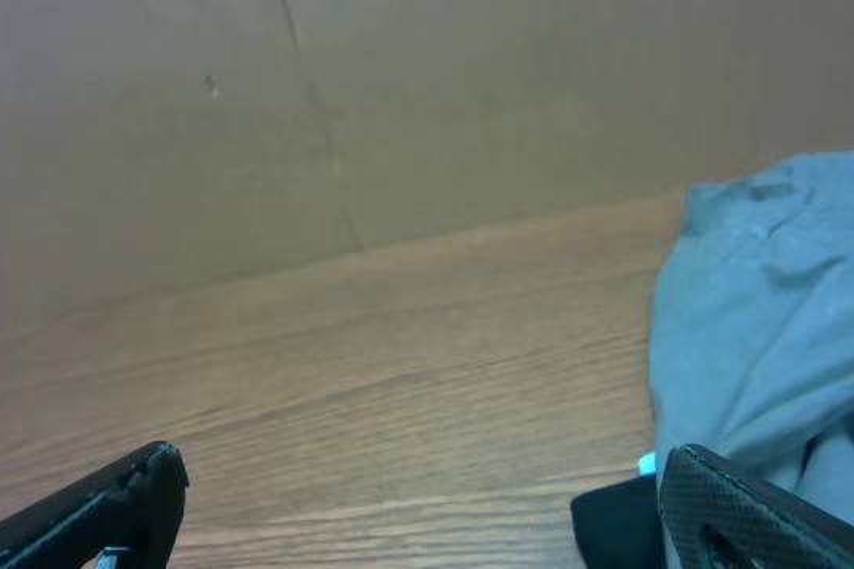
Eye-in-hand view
- claw tip to the grey cloth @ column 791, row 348 distance: 0.273 metres
